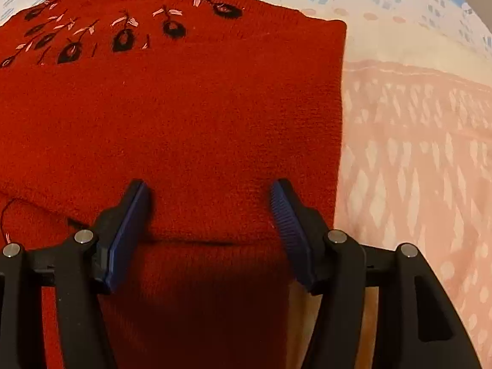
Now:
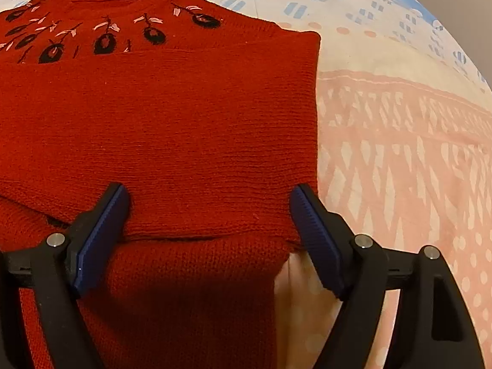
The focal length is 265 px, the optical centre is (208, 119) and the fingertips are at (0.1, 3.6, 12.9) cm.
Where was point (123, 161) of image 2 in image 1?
[142, 166]
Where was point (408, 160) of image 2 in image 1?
[435, 160]
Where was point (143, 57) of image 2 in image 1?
[163, 53]
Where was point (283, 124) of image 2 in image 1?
[306, 123]
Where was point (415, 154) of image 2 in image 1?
[443, 153]
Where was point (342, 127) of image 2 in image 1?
[368, 124]
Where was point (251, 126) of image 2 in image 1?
[274, 125]
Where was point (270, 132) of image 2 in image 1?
[293, 131]
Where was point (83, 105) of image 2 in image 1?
[102, 106]
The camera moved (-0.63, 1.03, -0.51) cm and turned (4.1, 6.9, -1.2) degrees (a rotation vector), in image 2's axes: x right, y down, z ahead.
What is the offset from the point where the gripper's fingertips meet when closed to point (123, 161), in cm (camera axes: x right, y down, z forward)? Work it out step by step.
In image 1: (142, 166)
Lens distortion: small
With the camera's turn undone = (142, 166) rotated by (-4.1, -6.9, 1.2) degrees = (104, 186)
Disparity in y = 186 − 161 = 25 px
Pixels from centre = 186 − 119 = 67 px
Depth = (focal length × move down − pixels from centre × move ahead) ÷ disparity = (265 × 1.03 − 67 × (-0.51)) ÷ 25 = (272.95 − (-34.17)) ÷ 25 = 307.12 ÷ 25 = 12.3 cm
Right of the camera ≈ -4.1 cm
Down from the camera ≈ 2.0 cm
Offset = (right, down, depth) − fingertips = (-4.1, 2.0, 12.3) − (0.1, 3.6, 12.9) = (-4.2, -1.6, -0.6) cm
Between the fingers? maybe
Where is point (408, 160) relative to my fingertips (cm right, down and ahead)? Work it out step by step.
In image 1: (435, 160)
Lens distortion: too large to triangulate
Depth by eye ≈ 14.1 cm
Right of the camera ≈ 13.7 cm
Down from the camera ≈ 2.8 cm
Offset = (right, down, depth) − fingertips = (13.7, 2.8, 14.1) − (0.1, 3.6, 12.9) = (13.6, -0.8, 1.2) cm
Between the fingers? no
